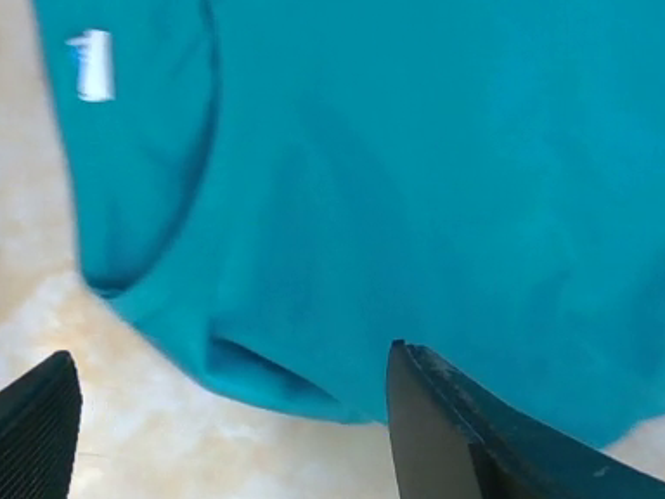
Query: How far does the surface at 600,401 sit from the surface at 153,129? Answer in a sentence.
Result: It comes to 27.7 cm.
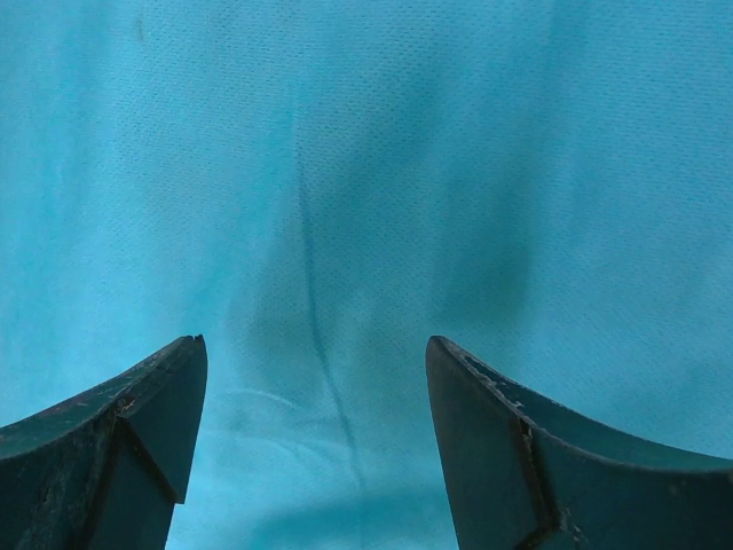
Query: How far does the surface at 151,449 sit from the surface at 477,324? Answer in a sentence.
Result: It comes to 10.1 cm.
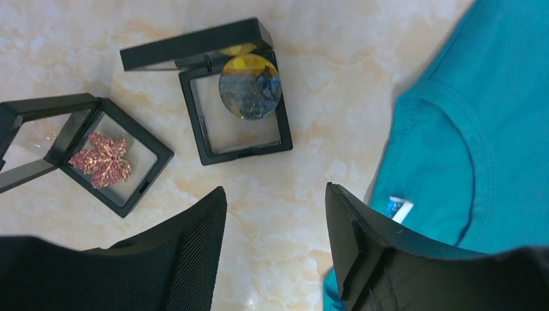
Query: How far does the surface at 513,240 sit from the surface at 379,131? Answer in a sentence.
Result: It comes to 13.3 cm.
